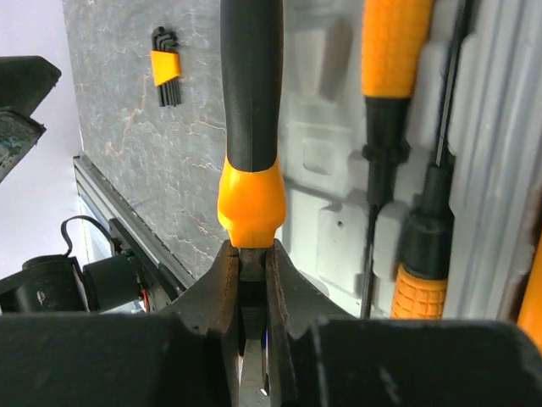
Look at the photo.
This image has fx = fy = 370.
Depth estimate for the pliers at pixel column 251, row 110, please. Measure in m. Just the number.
0.104
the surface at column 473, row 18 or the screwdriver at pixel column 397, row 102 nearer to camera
surface at column 473, row 18
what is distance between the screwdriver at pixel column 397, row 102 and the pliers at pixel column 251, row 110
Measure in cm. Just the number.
5.9
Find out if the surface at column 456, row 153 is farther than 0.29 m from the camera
no
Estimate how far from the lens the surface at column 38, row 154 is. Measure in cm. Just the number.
61.1
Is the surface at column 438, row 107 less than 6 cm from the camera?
no
